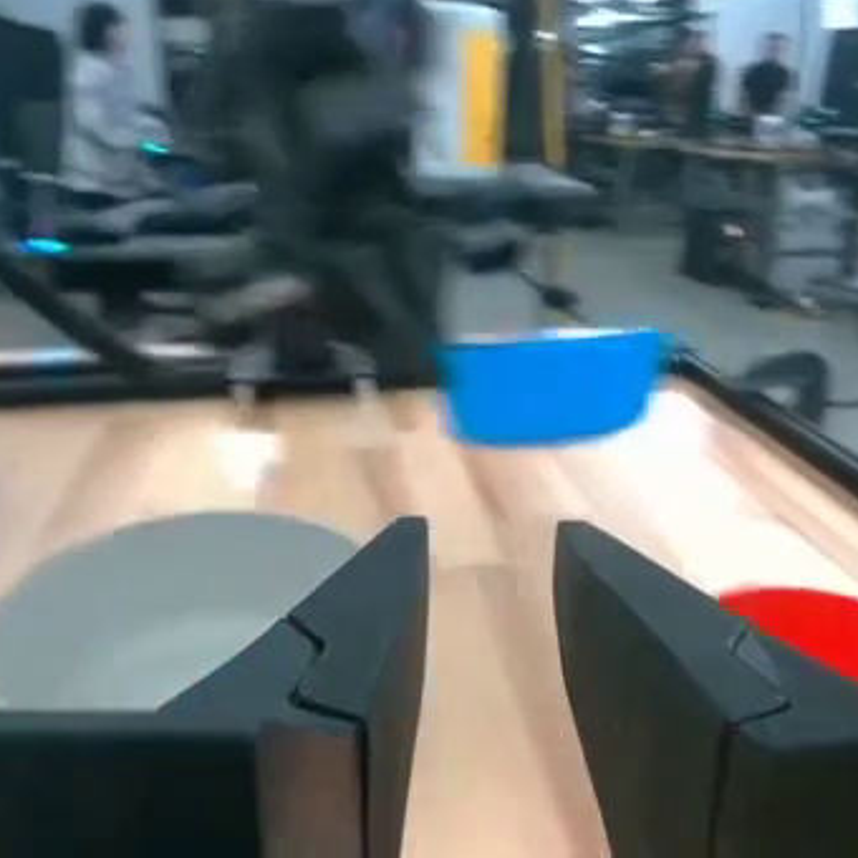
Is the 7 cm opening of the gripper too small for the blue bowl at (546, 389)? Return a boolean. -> false
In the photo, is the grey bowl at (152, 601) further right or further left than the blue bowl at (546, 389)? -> left
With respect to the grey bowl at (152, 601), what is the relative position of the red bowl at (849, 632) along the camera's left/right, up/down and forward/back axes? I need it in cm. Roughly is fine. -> right 31 cm / down 0 cm / back 4 cm
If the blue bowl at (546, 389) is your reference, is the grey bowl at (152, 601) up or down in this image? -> down
